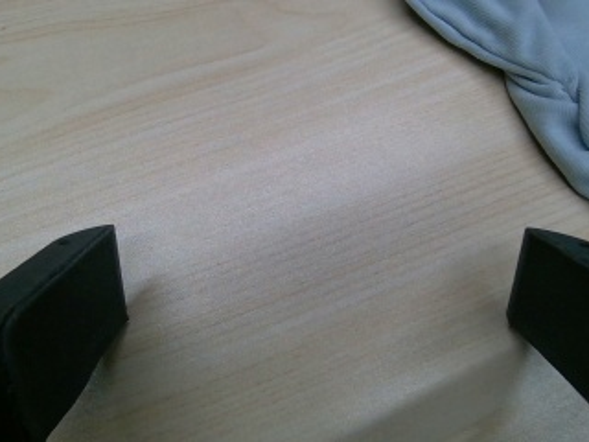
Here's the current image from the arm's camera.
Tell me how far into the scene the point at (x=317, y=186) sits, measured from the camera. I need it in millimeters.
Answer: 112 millimeters
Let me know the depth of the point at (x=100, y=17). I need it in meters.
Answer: 0.141 meters
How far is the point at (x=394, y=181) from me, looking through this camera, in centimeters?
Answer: 11.4 centimeters
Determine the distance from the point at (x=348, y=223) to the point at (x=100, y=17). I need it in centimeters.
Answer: 11.8 centimeters
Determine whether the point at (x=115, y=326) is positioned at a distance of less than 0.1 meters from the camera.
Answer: Yes
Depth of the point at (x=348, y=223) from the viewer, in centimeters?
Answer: 10.7 centimeters
